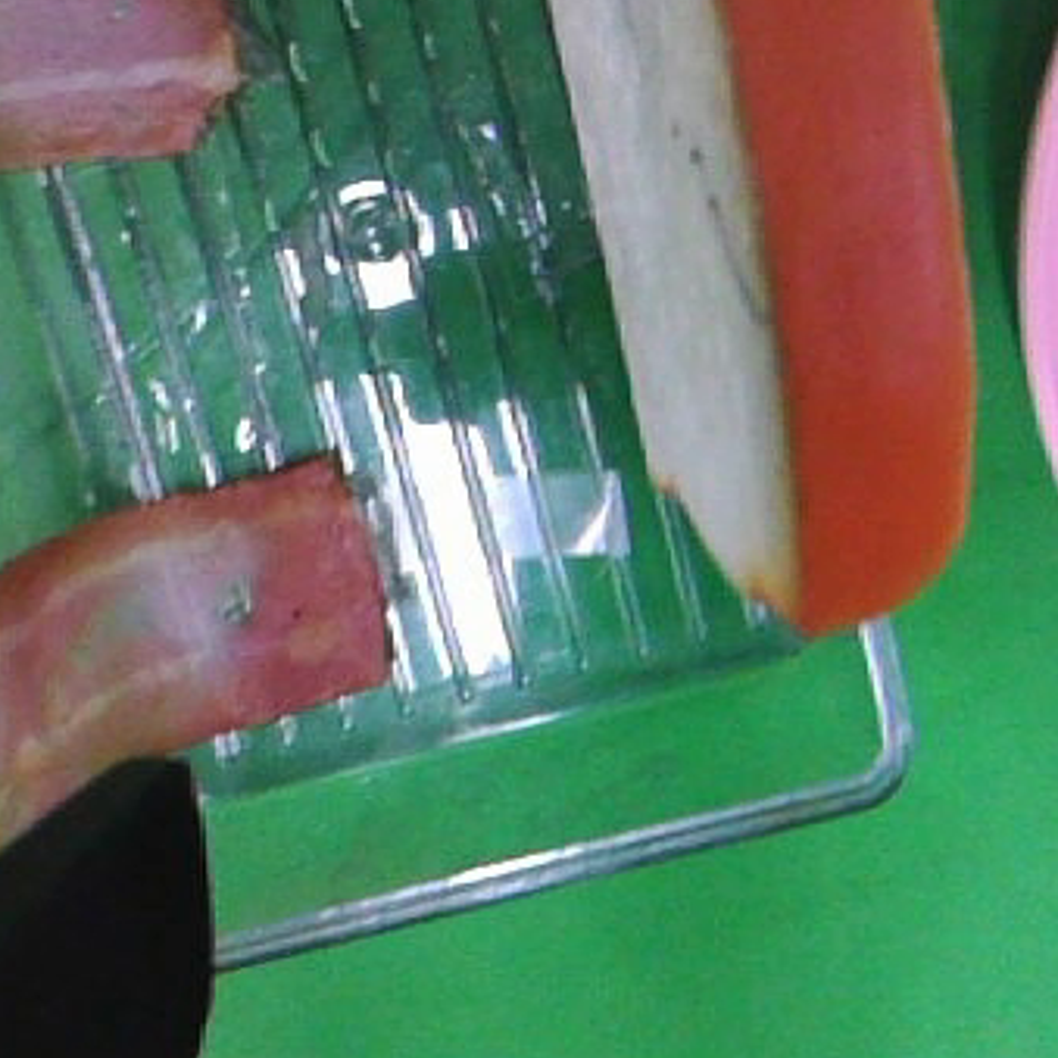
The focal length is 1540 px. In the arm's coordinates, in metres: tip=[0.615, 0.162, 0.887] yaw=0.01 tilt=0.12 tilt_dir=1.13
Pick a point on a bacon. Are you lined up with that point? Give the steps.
Bacon: pixel (17, 10)
Going straight down, the gripper lands at: (596, 419)
Gap right in the picture ≈ -0.092 m
Gap up in the picture ≈ 0.066 m
Picture right, in the arm's axes = (cos(yaw), sin(yaw)) = (cos(0.01), sin(0.01)) = (1.000, 0.010)
Picture up, in the arm's axes = (-sin(yaw), cos(yaw)) = (-0.010, 1.000)
Move = gap right × picture right + gap up × picture up = -0.092 × (1.000, 0.010) + 0.066 × (-0.010, 1.000) = (-0.093, 0.065) m
Target = tip + move = (0.615, 0.162) + (-0.093, 0.065) = (0.522, 0.227) m
Length of the move = √((-0.093)² + 0.065²) = 0.113 m
Lined up (within 0.02 m)? 0.113 ≥ 0.02, so no
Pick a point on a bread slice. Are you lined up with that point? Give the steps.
Bread slice: pixel (806, 195)
Going straight down, the gripper lands at: (596, 419)
Gap right in the picture ≈ 0.012 m
Gap up in the picture ≈ 0.051 m
Picture right, in the arm's axes = (cos(yaw), sin(yaw)) = (cos(0.01), sin(0.01)) = (1.000, 0.010)
Picture up, in the arm's axes = (-sin(yaw), cos(yaw)) = (-0.010, 1.000)
Move = gap right × picture right + gap up × picture up = 0.012 × (1.000, 0.010) + 0.051 × (-0.010, 1.000) = (0.011, 0.051) m
Target = tip + move = (0.615, 0.162) + (0.011, 0.051) = (0.626, 0.213) m
Length of the move = √(0.011² + 0.051²) = 0.052 m
Lined up (within 0.02 m)? 0.052 ≥ 0.02, so no
